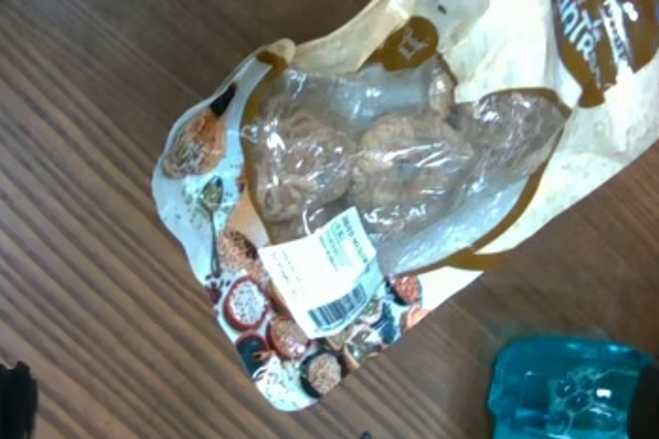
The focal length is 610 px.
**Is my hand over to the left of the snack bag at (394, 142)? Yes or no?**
Yes

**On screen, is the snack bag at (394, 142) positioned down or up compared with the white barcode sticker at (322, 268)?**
Up

